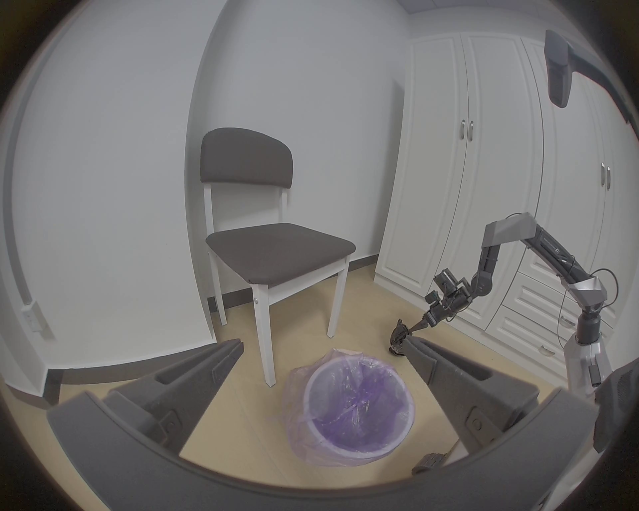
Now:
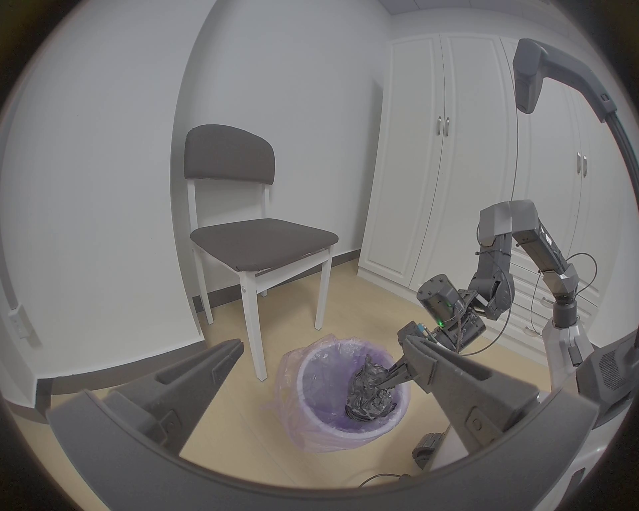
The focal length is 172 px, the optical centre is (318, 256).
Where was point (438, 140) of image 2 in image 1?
[462, 144]
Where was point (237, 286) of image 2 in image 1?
[251, 292]
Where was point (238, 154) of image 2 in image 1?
[255, 158]
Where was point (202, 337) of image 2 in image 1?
[214, 339]
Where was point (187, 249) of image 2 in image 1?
[202, 252]
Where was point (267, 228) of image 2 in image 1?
[283, 234]
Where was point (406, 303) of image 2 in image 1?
[421, 313]
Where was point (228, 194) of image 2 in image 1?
[245, 197]
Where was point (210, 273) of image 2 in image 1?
[225, 275]
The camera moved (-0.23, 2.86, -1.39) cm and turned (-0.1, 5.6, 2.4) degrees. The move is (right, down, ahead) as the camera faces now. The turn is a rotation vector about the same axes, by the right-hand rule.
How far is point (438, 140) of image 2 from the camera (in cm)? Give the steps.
Match in image 1: (462, 144)
Lens distortion: too large to triangulate
Depth: about 69.6 cm
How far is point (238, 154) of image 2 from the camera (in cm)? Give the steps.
Match in image 1: (255, 158)
Lens distortion: too large to triangulate
Depth: about 55.3 cm
